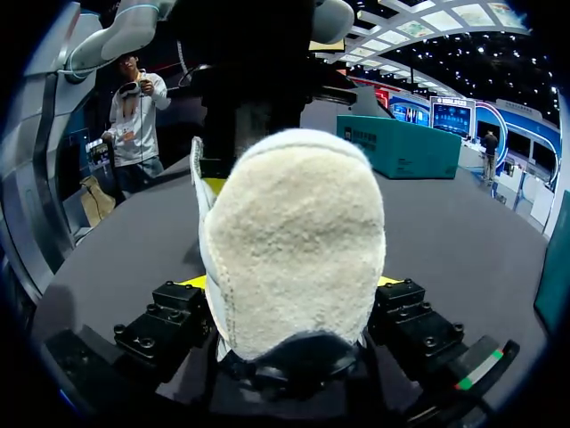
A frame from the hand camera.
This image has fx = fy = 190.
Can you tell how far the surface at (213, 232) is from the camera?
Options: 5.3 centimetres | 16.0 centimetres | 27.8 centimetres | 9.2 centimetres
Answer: 5.3 centimetres
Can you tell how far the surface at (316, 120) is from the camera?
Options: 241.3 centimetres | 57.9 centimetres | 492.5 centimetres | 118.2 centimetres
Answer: 241.3 centimetres
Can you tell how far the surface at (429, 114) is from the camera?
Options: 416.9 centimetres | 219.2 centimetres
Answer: 416.9 centimetres
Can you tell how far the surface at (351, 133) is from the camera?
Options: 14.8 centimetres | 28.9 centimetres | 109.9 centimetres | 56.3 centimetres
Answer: 56.3 centimetres
